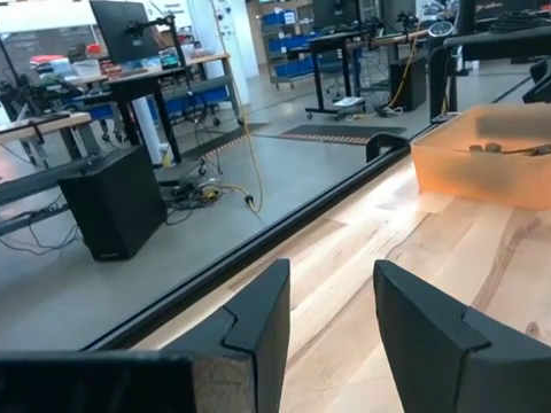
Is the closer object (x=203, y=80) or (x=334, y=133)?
(x=334, y=133)

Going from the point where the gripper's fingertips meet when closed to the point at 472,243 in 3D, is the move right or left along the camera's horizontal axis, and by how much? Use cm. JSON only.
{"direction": "right", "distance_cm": 19.3}

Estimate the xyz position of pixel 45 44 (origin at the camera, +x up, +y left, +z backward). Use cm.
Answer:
(199.5, 281.8, -473.7)

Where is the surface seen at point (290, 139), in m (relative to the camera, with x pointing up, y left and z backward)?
(0.774, -0.186, -4.307)

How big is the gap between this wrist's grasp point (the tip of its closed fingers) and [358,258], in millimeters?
304

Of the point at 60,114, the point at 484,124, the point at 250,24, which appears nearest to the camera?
the point at 484,124

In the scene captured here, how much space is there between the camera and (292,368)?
28.6cm

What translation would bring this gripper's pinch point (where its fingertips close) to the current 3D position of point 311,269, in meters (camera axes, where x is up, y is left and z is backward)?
(-0.048, -0.022, -0.293)

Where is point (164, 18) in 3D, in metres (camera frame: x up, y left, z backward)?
(1.541, 0.904, -3.114)

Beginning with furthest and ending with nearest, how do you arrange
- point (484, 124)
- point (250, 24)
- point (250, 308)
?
point (250, 24) > point (484, 124) > point (250, 308)

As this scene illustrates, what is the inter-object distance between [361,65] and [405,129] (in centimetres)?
202.4

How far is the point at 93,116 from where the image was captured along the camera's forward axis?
328.3 cm

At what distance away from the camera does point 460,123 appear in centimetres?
61.1

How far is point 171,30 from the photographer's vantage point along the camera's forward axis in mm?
3142

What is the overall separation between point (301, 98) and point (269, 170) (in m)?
2.82

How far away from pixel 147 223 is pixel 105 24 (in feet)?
4.65

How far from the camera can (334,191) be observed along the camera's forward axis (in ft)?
1.77

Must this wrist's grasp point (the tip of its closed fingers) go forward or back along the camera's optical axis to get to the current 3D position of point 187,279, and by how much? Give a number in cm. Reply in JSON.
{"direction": "forward", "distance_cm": 29.0}

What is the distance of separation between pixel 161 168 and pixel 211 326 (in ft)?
12.35

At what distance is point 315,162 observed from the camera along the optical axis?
3.46 metres

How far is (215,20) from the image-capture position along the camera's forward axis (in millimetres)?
5324

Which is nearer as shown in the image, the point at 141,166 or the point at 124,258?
the point at 124,258

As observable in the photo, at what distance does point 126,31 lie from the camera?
2.88 metres

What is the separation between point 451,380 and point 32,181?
2.68 m

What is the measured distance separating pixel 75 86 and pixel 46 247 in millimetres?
1168

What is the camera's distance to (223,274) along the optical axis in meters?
0.41

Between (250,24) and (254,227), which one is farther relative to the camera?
(250,24)
